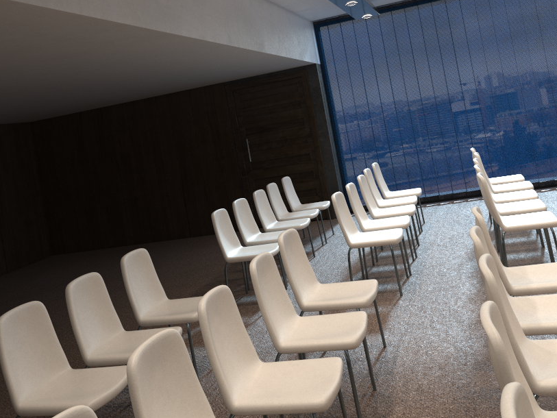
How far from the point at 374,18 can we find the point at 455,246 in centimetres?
417

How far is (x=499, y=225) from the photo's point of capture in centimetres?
495

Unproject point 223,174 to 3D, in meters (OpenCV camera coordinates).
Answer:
(-0.92, -0.58, 9.99)

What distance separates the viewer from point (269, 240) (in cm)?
625

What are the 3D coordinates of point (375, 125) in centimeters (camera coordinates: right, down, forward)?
(153, -130, 934)

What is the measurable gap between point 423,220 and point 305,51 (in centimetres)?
297

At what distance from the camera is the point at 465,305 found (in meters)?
4.77

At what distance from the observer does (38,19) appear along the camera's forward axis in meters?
3.39

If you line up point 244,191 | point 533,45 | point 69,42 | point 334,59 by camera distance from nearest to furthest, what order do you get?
1. point 69,42
2. point 533,45
3. point 334,59
4. point 244,191

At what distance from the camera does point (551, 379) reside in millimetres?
2418

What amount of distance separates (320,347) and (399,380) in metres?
0.78

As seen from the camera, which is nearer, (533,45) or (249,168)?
(533,45)

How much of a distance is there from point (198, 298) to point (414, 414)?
1.79 m

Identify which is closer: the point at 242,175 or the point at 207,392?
the point at 207,392

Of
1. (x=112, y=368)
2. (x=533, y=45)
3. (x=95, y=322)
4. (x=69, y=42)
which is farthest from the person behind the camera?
(x=533, y=45)

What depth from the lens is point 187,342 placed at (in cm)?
512

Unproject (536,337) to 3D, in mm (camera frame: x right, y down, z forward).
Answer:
(1625, 794, 3979)

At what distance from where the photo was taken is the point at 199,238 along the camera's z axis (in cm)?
1010

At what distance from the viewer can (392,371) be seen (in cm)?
389

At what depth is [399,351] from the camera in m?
4.17

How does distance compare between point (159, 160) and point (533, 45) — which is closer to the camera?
point (533, 45)

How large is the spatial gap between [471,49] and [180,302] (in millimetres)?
6286

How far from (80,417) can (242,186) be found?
26.6 feet
